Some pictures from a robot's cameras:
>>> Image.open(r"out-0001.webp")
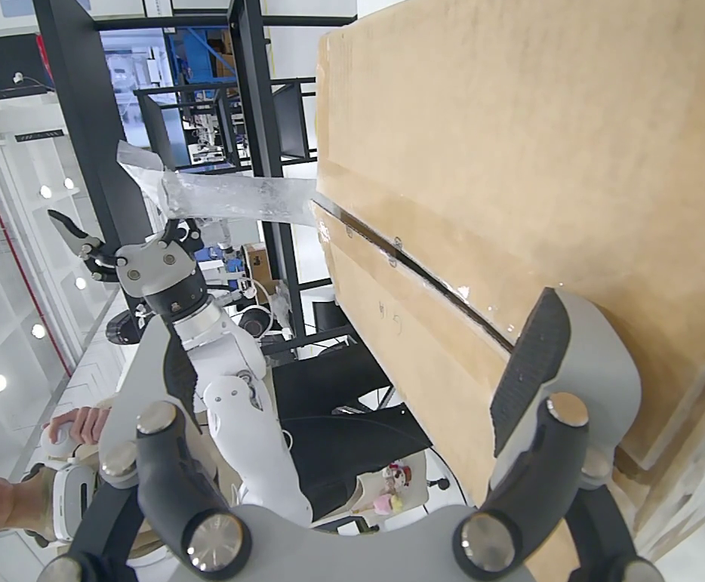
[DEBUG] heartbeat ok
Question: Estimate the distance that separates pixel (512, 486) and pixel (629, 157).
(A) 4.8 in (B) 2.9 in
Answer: B

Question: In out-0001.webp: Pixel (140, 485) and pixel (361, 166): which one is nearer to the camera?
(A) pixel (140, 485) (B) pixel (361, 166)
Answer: A

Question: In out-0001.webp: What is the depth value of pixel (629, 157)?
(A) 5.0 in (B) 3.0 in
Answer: B

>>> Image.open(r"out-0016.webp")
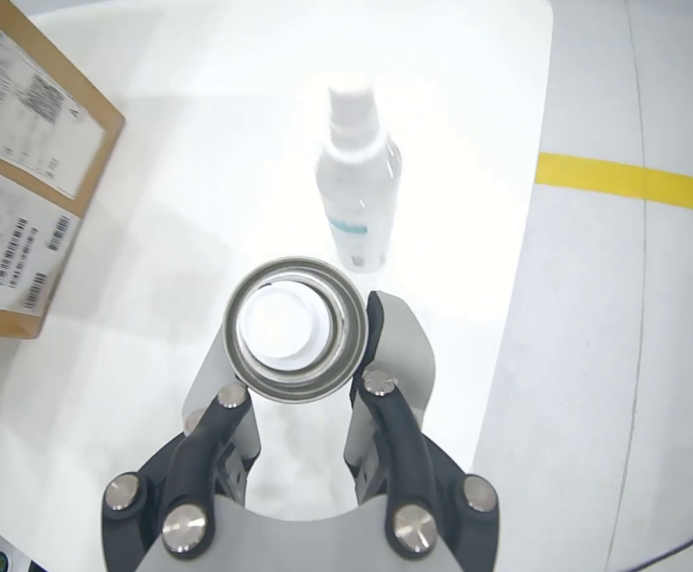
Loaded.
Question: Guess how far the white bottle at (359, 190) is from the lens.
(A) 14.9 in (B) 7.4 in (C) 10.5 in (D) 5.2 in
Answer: D

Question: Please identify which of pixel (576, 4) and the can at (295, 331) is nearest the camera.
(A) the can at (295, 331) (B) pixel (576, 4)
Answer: A

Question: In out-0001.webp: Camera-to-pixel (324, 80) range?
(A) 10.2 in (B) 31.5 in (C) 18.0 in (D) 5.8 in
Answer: A

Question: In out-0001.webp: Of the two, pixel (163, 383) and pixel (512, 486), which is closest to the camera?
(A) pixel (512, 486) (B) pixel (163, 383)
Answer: A

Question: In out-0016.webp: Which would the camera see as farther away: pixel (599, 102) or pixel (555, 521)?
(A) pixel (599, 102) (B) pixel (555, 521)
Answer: A

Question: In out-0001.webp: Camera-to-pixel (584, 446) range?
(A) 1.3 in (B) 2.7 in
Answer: B

